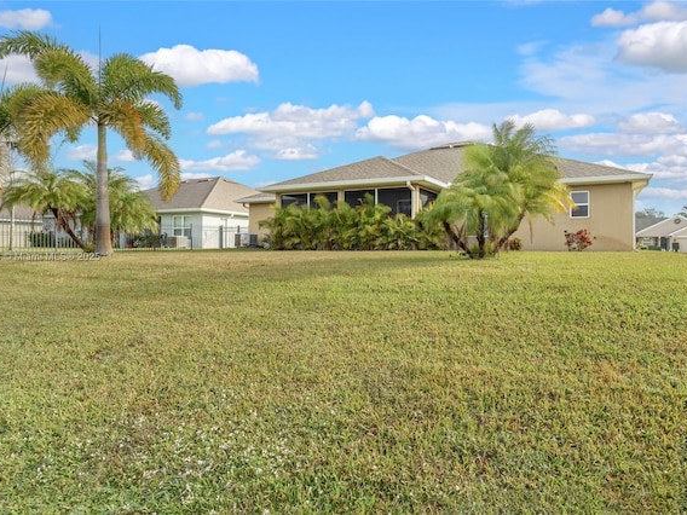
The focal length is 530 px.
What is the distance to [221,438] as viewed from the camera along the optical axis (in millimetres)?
3896

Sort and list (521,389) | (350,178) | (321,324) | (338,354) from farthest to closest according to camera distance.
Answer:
(350,178) → (321,324) → (338,354) → (521,389)

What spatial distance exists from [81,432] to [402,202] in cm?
1734

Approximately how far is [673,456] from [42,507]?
13.4 feet

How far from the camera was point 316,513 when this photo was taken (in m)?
3.13

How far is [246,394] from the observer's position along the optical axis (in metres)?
4.44

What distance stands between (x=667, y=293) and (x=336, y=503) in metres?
5.06

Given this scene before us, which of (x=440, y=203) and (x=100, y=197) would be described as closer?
(x=440, y=203)

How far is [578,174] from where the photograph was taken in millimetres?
19907

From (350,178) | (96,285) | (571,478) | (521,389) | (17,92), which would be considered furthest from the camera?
(350,178)

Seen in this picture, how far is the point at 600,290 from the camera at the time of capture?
255 inches

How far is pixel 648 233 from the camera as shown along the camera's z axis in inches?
2280

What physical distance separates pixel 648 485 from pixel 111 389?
4234mm

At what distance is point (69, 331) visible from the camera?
6.41 meters

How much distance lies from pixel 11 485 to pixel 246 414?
1660 millimetres

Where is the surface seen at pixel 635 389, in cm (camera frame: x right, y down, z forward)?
(226, 102, 412)

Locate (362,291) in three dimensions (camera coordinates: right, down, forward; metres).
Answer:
(0.26, 0.48, 7.28)

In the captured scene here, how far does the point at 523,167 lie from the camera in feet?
38.4

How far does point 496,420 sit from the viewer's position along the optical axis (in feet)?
12.6

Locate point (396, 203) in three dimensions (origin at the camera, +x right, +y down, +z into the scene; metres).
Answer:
(2.05, -2.10, 20.61)

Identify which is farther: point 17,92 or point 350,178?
point 350,178

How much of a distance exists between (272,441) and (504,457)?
1.60m

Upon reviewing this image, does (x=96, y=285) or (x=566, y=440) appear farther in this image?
(x=96, y=285)
